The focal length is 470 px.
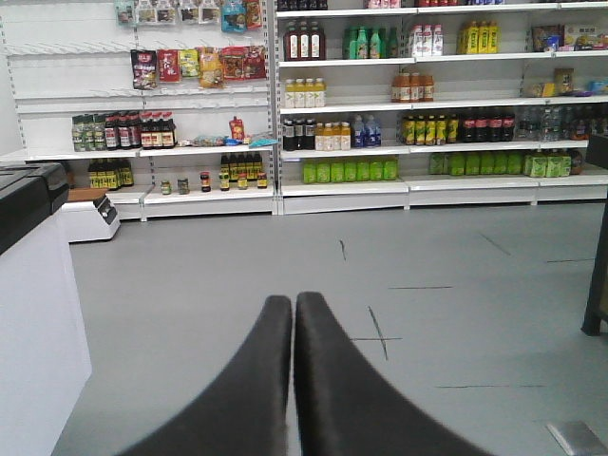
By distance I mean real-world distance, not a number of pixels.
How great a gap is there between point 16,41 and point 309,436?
3783 mm

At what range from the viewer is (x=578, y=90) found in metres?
3.360

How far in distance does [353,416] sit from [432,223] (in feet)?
9.967

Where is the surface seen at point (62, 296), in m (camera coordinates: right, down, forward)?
(-0.475, 0.184, 0.972)

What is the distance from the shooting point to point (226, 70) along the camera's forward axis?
327.9 cm

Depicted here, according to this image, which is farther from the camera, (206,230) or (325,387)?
(206,230)

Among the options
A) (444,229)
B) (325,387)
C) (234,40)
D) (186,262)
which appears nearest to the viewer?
(325,387)

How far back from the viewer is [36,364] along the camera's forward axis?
84.2 cm

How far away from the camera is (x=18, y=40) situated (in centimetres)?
316.8

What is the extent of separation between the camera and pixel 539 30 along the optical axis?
3.239m

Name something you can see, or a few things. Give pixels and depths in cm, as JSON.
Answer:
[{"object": "shelves", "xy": [342, 190], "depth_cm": 326.2}]

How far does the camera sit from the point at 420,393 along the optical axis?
1487 millimetres

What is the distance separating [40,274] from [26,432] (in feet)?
0.883

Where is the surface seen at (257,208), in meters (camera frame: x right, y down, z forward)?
(-0.246, 0.008, 3.213)

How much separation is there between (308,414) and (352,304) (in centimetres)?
199.8

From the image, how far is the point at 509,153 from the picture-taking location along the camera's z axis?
3423 millimetres

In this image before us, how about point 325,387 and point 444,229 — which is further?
point 444,229

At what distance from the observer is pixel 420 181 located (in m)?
3.386
